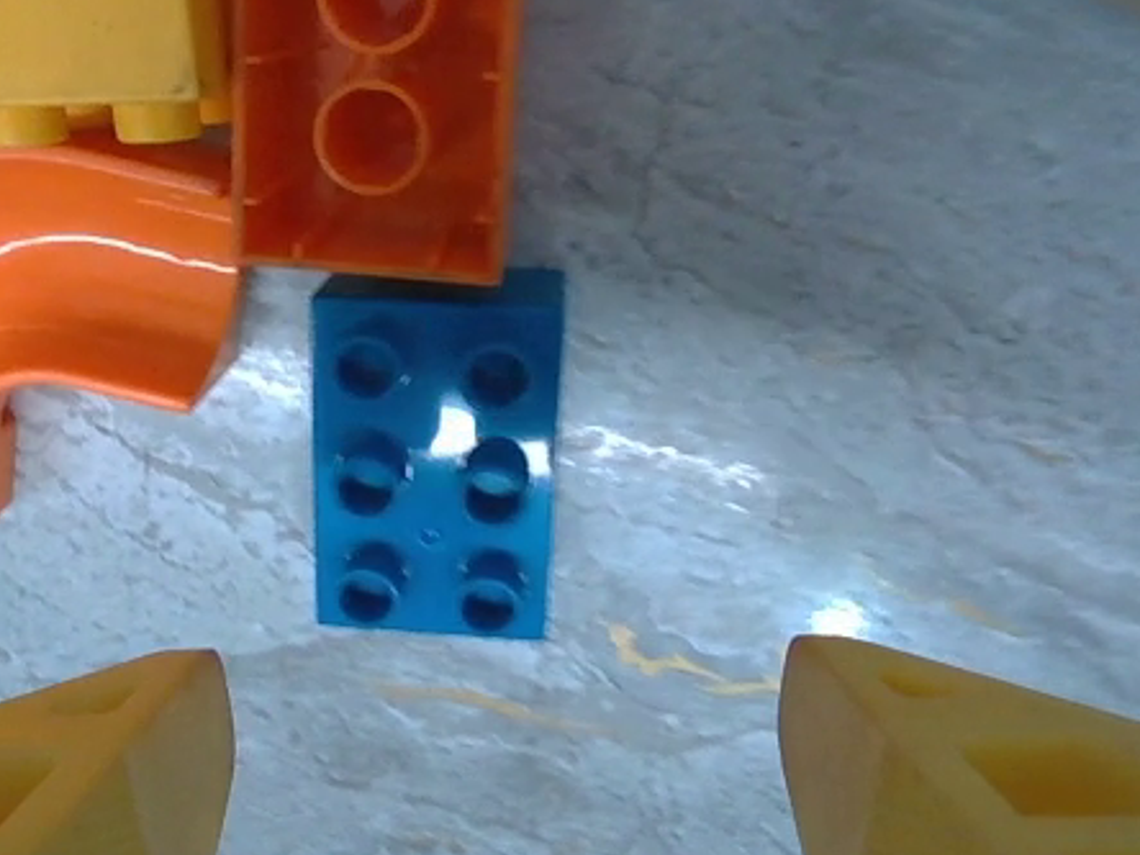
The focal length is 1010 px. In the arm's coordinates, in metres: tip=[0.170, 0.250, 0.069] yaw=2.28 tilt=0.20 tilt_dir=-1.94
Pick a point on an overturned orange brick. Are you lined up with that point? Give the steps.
Overturned orange brick: pixel (378, 57)
Spot straight below the gripper: (532, 515)
Offset right in the picture ≈ -0.017 m
Offset up in the picture ≈ 0.057 m
Picture right, in the arm's axes = (cos(yaw), sin(yaw)) = (cos(2.28), sin(2.28)) = (-0.651, 0.759)
Picture up, in the arm's axes = (-sin(yaw), cos(yaw)) = (-0.759, -0.651)
Move = offset right × picture right + offset up × picture up = -0.017 × (-0.651, 0.759) + 0.057 × (-0.759, -0.651) = (-0.032, -0.050) m
New position = tip + move = (0.170, 0.250) + (-0.032, -0.050) = (0.138, 0.200) m
Distance to move = √((-0.032)² + (-0.050)²) = 0.059 m
Lined up (within 0.02 m)? 0.059 ≥ 0.02, so no
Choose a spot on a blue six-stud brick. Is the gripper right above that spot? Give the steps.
Blue six-stud brick: pixel (437, 453)
Spot straight below the gripper: (532, 515)
Offset right in the picture ≈ -0.012 m
Offset up in the picture ≈ 0.008 m
Picture right, in the arm's axes = (cos(yaw), sin(yaw)) = (cos(2.28), sin(2.28)) = (-0.651, 0.759)
Picture up, in the arm's axes = (-sin(yaw), cos(yaw)) = (-0.759, -0.651)
Move = offset right × picture right + offset up × picture up = -0.012 × (-0.651, 0.759) + 0.008 × (-0.759, -0.651) = (0.002, -0.014) m
New position = tip + move = (0.170, 0.250) + (0.002, -0.014) = (0.172, 0.236) m
Distance to move = √(0.002² + (-0.014)²) = 0.014 m
Lined up (within 0.02 m)? 0.014 < 0.02, so yes
